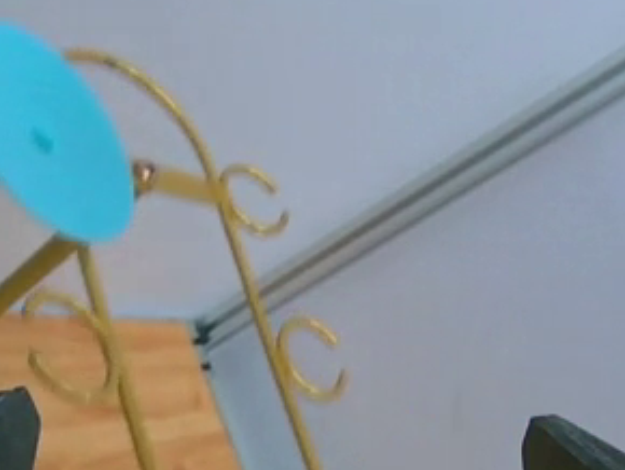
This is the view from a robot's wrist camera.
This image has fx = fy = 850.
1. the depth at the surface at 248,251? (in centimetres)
Close to 80.8 cm.
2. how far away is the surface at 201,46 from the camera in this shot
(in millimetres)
I'd say 487 mm.
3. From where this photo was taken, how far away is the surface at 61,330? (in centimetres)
Estimated at 71.5 cm.
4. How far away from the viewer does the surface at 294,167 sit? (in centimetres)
67.9 cm, roughly.
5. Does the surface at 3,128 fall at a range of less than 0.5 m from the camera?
Yep.
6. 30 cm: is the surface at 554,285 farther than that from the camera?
Yep.
